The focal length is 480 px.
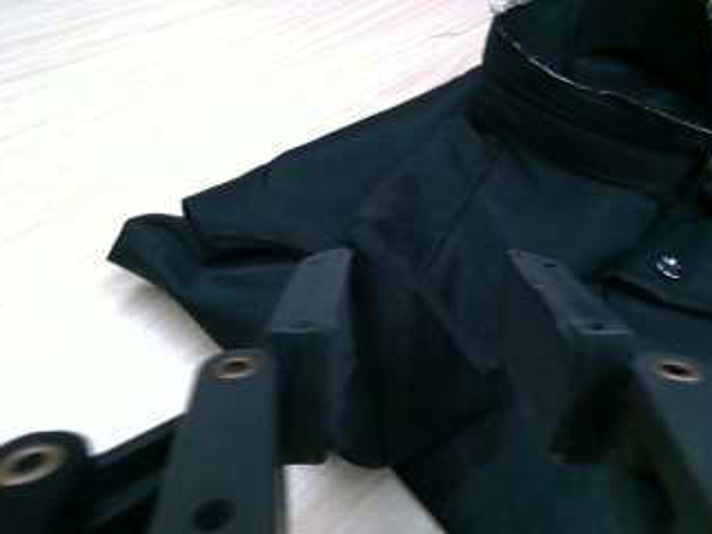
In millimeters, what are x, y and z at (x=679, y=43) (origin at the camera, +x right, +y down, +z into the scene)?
(149, -103, 211)

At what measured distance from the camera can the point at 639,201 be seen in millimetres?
190

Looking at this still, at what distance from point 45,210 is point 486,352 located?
0.18 m

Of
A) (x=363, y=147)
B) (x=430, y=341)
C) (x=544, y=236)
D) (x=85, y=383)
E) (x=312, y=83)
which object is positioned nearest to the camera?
(x=430, y=341)

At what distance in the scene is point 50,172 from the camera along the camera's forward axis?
0.22 metres

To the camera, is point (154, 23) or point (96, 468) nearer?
point (96, 468)

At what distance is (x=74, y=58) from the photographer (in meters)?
0.28

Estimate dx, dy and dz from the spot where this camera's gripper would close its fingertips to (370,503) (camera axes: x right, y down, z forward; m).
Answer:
(-0.013, 0.060, 0.025)

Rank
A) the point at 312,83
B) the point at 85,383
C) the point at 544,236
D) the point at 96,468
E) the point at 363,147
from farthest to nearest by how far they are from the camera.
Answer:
the point at 312,83 > the point at 363,147 > the point at 544,236 > the point at 85,383 > the point at 96,468

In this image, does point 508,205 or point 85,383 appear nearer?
point 85,383

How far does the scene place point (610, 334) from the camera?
0.07 meters

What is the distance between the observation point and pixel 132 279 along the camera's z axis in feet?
0.60

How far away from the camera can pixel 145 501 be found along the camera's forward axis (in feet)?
0.21

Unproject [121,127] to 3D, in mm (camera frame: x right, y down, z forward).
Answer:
(-114, -68, 242)

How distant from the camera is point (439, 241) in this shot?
0.17 meters

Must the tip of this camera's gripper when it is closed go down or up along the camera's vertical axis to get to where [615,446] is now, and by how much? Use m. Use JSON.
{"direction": "down", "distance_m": 0.021}

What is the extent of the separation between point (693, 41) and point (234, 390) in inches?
9.72

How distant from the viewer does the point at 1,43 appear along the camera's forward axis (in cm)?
28.8

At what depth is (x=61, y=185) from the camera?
21.4cm

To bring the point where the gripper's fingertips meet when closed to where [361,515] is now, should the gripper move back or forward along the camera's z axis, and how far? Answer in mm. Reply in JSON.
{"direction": "forward", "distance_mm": 23}

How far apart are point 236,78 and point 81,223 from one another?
0.404 ft

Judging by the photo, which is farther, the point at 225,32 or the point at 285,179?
the point at 225,32

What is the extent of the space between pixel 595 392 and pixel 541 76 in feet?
0.50

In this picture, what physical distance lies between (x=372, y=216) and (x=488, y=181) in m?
0.06

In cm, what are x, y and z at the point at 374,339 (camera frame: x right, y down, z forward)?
(0.5, 1.9, 12.9)

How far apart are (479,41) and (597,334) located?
11.93 inches

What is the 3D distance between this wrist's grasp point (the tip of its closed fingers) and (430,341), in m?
0.02
